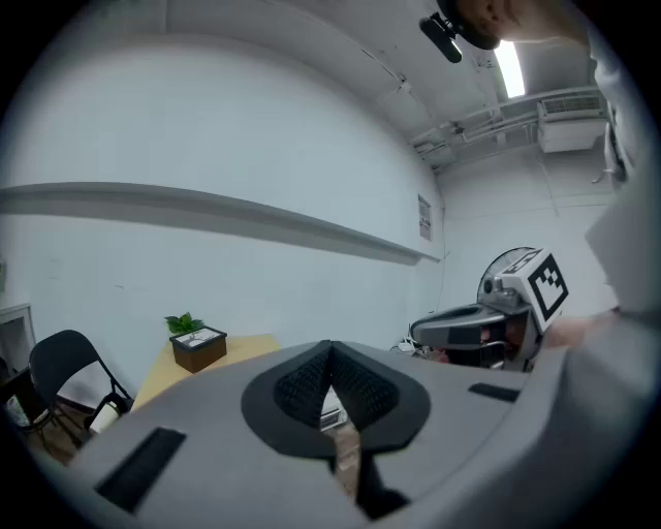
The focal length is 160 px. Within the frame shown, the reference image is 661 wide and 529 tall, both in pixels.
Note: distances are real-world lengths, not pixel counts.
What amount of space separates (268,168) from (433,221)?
2.42 metres

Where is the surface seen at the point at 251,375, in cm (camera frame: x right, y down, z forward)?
(-3.7, 5.3, 6.0)

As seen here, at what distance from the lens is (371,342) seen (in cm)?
150.1

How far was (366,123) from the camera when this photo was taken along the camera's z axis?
1312 mm

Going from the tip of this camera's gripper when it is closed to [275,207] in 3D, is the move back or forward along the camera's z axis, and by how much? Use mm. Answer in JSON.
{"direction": "forward", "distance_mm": 694}

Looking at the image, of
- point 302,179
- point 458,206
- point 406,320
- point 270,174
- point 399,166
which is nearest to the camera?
point 270,174

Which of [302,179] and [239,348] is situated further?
[302,179]

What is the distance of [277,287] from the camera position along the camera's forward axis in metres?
0.97

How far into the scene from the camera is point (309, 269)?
1.10 meters

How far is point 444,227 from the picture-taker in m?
2.40

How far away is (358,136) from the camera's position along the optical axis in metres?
1.23

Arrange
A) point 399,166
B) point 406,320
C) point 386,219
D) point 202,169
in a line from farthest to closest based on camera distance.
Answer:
point 406,320 > point 399,166 > point 386,219 > point 202,169

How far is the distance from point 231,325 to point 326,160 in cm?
126.8

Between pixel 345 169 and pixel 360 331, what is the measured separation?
1.43m

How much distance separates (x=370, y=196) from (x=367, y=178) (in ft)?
0.59

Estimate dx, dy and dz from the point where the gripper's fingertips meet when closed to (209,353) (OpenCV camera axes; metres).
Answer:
(-0.524, 0.326, 0.397)

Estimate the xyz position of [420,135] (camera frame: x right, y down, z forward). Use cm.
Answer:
(133.6, -191.6, 172.6)

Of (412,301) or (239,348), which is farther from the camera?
(412,301)

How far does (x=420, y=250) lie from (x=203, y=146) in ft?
7.42

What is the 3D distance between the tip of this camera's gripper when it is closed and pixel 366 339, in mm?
1552

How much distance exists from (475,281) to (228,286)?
10.023ft

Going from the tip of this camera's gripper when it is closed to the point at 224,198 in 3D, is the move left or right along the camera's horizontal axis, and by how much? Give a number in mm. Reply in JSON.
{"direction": "left", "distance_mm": 558}

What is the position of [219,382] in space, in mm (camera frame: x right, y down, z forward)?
(-49, 52, 50)

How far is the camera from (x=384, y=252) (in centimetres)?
163.4

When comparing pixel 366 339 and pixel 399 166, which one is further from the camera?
pixel 399 166

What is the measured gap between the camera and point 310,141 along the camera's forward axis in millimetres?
931

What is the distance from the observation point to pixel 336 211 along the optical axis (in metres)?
1.05
